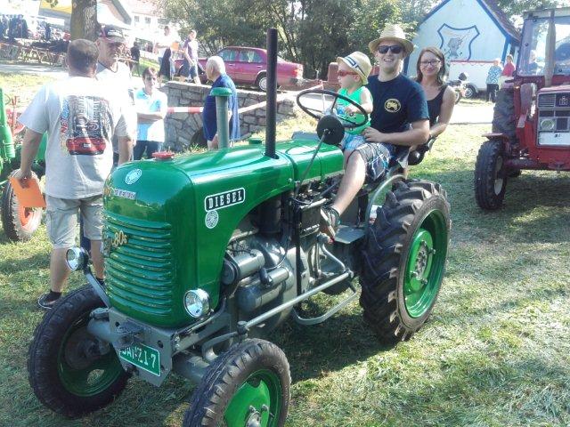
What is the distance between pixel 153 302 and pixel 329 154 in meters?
1.34

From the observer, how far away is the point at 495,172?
597cm

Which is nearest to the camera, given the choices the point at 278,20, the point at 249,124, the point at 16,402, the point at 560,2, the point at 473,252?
the point at 16,402

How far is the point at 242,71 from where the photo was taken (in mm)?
19062

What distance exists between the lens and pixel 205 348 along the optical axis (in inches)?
93.9

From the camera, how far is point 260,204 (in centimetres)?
272

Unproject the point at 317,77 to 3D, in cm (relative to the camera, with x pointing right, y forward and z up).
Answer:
(136, 2284, 570)

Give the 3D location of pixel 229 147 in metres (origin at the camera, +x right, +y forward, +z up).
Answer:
(-0.29, 2.87, 0.35)

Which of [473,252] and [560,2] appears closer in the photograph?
[473,252]

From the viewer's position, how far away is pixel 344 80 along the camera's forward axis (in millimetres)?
3725

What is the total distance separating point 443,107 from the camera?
5.35m

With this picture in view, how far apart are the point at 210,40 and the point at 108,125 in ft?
86.9

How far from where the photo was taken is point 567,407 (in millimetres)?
2750

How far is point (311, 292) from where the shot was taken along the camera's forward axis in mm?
2791

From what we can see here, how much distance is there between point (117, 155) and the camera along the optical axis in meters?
6.27

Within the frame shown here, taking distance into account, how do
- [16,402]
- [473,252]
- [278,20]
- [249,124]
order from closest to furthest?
[16,402], [473,252], [249,124], [278,20]

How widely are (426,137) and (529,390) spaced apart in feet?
5.54

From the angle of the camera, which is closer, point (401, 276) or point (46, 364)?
point (46, 364)

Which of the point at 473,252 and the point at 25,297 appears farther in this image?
the point at 473,252

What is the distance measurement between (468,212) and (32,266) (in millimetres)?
4507

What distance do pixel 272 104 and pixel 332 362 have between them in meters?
1.60

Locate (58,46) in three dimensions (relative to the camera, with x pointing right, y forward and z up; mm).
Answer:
(-9856, 23672, 7261)

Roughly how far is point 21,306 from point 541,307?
3670 mm
